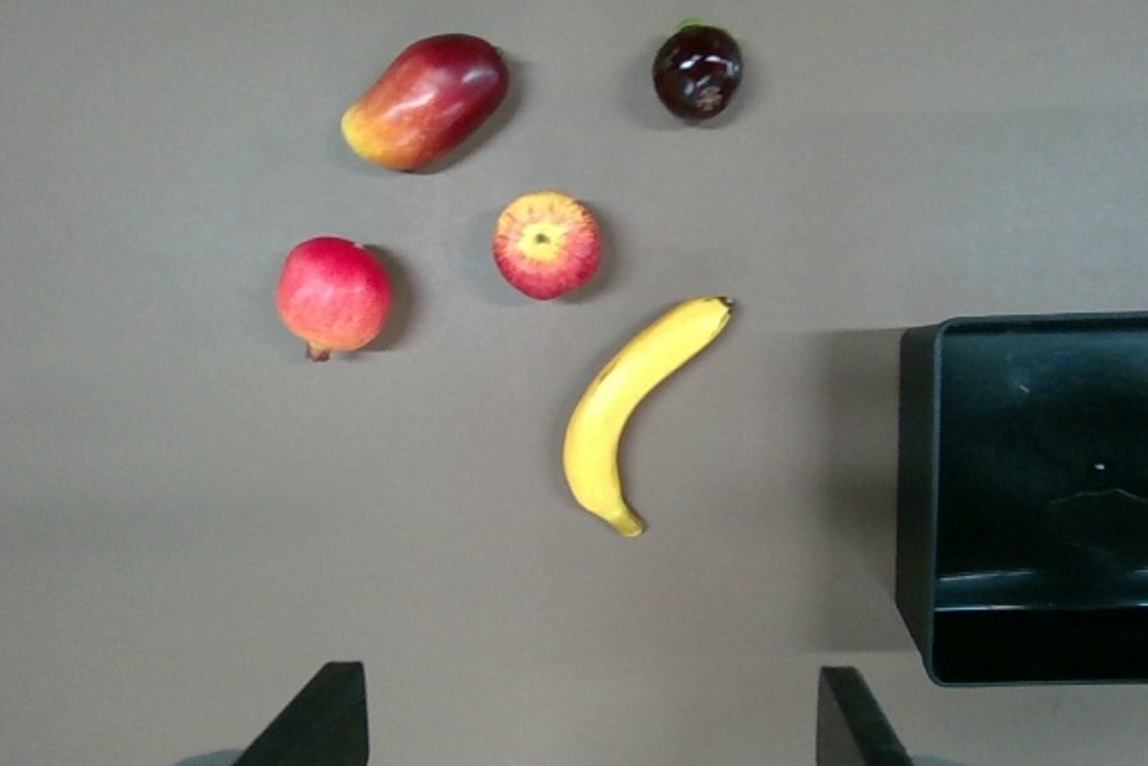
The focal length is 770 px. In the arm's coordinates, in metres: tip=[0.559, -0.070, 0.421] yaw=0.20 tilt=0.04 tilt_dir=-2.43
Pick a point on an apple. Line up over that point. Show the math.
Apple: at (547, 246)
Going straight down, the gripper lands at: (647, 437)
Offset right in the picture ≈ -0.061 m
Offset up in the picture ≈ 0.137 m
Picture right, in the arm's axes = (cos(yaw), sin(yaw)) = (cos(0.20), sin(0.20)) = (0.980, 0.199)
Picture up, in the arm's axes = (-sin(yaw), cos(yaw)) = (-0.199, 0.980)
Move = offset right × picture right + offset up × picture up = -0.061 × (0.980, 0.199) + 0.137 × (-0.199, 0.980) = (-0.087, 0.122) m
Goal = tip + move = (0.559, -0.070) + (-0.087, 0.122) = (0.472, 0.052) m
Distance to move = √((-0.087)² + 0.122²) = 0.150 m
Lined up before the move (within 0.02 m)? 0.150 ≥ 0.02, so no
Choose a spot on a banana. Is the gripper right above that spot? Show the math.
Banana: at (606, 404)
Going straight down, the gripper lands at: (647, 437)
Offset right in the picture ≈ -0.027 m
Offset up in the picture ≈ 0.029 m
Picture right, in the arm's axes = (cos(yaw), sin(yaw)) = (cos(0.20), sin(0.20)) = (0.980, 0.199)
Picture up, in the arm's axes = (-sin(yaw), cos(yaw)) = (-0.199, 0.980)
Move = offset right × picture right + offset up × picture up = -0.027 × (0.980, 0.199) + 0.029 × (-0.199, 0.980) = (-0.032, 0.023) m
Goal = tip + move = (0.559, -0.070) + (-0.032, 0.023) = (0.527, -0.047) m
Distance to move = √((-0.032)² + 0.023²) = 0.039 m
Lined up (within 0.02 m)? 0.039 ≥ 0.02, so no
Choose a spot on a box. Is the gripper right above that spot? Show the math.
Box: at (915, 507)
Going straight down, the gripper lands at: (647, 437)
Offset right in the picture ≈ 0.186 m
Offset up in the picture ≈ -0.045 m
Picture right, in the arm's axes = (cos(yaw), sin(yaw)) = (cos(0.20), sin(0.20)) = (0.980, 0.199)
Picture up, in the arm's axes = (-sin(yaw), cos(yaw)) = (-0.199, 0.980)
Move = offset right × picture right + offset up × picture up = 0.186 × (0.980, 0.199) + (-0.045) × (-0.199, 0.980) = (0.191, -0.007) m
Goal = tip + move = (0.559, -0.070) + (0.191, -0.007) = (0.750, -0.077) m
Distance to move = √(0.191² + (-0.007)²) = 0.191 m
Lined up (within 0.02 m)? 0.191 ≥ 0.02, so no
